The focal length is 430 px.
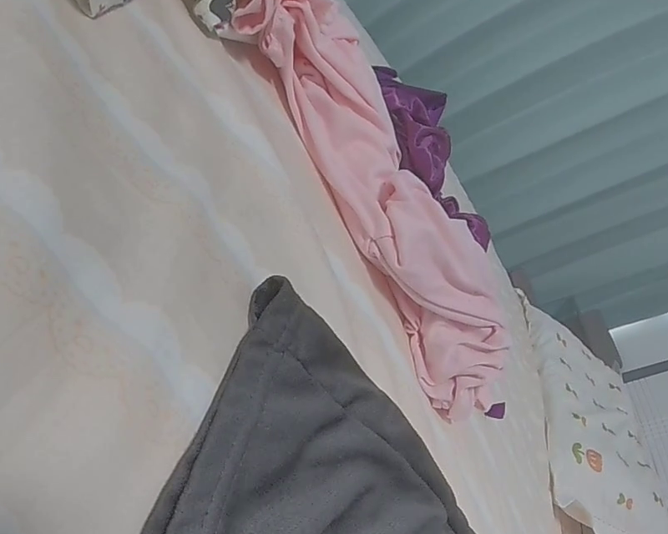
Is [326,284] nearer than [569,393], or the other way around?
[326,284]

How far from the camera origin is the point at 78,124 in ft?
0.500

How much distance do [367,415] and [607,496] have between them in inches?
31.18

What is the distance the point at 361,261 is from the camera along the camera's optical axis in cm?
31.9

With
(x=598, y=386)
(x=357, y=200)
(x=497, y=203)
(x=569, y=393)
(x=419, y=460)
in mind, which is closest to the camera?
(x=419, y=460)

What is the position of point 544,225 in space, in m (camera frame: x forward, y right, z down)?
(1.532, 0.731, -0.173)

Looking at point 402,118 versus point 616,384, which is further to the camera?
point 616,384

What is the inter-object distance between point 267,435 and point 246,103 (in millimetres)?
214

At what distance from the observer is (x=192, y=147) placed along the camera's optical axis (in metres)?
0.208

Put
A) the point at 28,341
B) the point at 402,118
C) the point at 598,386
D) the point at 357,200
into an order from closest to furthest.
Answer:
the point at 28,341
the point at 357,200
the point at 402,118
the point at 598,386

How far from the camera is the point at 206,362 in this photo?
14.9cm

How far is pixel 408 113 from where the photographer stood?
42.2 cm

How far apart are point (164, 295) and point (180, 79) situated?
14.4 cm

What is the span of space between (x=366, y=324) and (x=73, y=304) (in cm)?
18.9

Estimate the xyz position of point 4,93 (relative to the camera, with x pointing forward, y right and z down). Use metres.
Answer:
(0.130, -0.109, -0.070)

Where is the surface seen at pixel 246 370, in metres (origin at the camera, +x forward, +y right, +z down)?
(0.157, -0.032, 0.038)

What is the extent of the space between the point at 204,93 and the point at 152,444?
20.1 cm

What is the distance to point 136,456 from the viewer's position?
4.23 inches

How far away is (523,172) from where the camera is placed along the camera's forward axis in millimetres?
1473

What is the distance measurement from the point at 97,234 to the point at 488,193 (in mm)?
1543

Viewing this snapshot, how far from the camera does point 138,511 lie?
0.323 ft

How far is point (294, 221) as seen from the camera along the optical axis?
9.98 inches

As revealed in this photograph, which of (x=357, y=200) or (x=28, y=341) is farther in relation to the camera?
(x=357, y=200)
